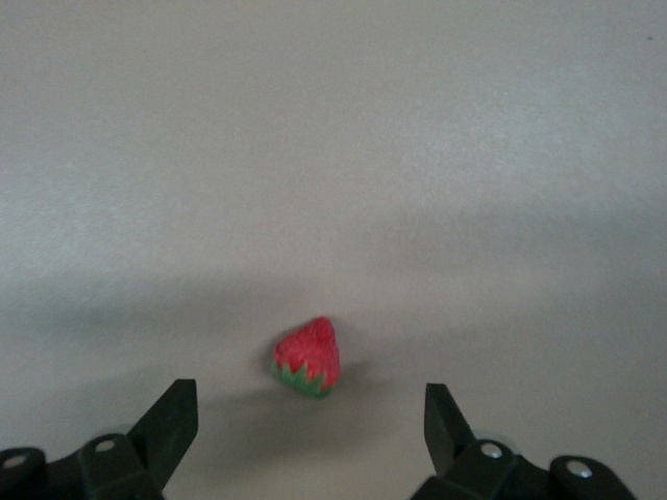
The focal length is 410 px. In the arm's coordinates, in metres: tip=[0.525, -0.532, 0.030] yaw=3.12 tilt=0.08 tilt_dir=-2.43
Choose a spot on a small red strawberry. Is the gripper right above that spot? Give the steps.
Small red strawberry: pixel (306, 364)
Spot straight below the gripper: (311, 391)
Error right in the picture ≈ -0.002 m
Error up in the picture ≈ 0.014 m
Picture right, in the arm's axes = (cos(yaw), sin(yaw)) = (cos(3.12), sin(3.12)) = (-1.000, 0.022)
Picture up, in the arm's axes = (-sin(yaw), cos(yaw)) = (-0.022, -1.000)
Move = error right × picture right + error up × picture up = -0.002 × (-1.000, 0.022) + 0.014 × (-0.022, -1.000) = (0.002, -0.014) m
New position = tip + move = (0.525, -0.532) + (0.002, -0.014) = (0.527, -0.546) m
Distance to move = √(0.002² + (-0.014)²) = 0.014 m
Lined up (within 0.02 m)? 0.014 < 0.02, so yes
